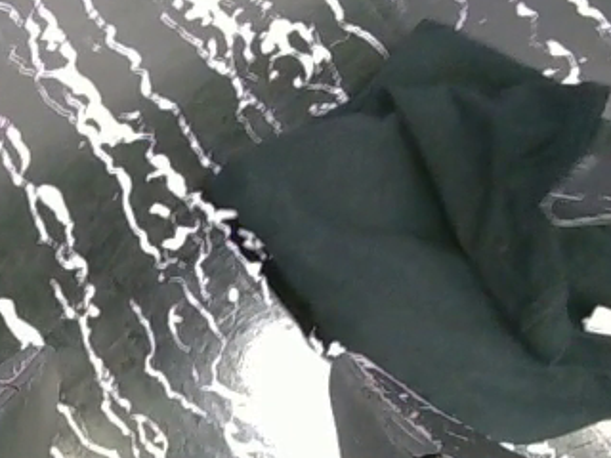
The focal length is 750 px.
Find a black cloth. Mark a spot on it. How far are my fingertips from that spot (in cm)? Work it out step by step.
Where the fingertips would meet: at (193, 372), depth: about 14.9 cm
Black cloth: at (401, 226), depth: about 41.9 cm
Forward = object depth - fingertip depth = 41.9 - 14.9 = 27.0 cm
Right of the fingertips: about 11.4 cm
Down from the fingertips: about -4.7 cm
Total distance = sqrt(forward^2 + right^2 + down^2) = sqrt(27.0^2 + 11.4^2 + (-4.7)^2) = 29.7 cm
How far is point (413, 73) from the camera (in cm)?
46.6
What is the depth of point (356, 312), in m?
0.41
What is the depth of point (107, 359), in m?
0.44
